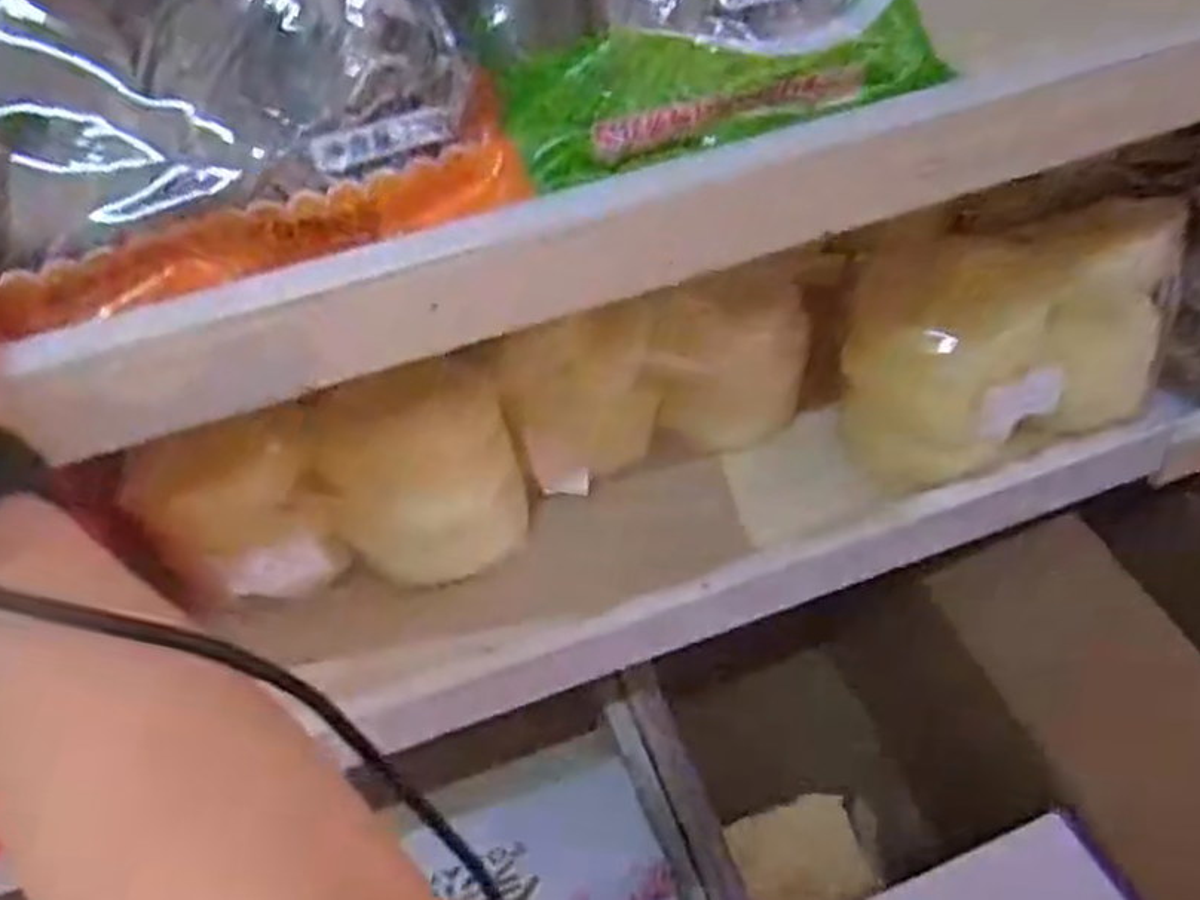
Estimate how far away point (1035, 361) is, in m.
0.559
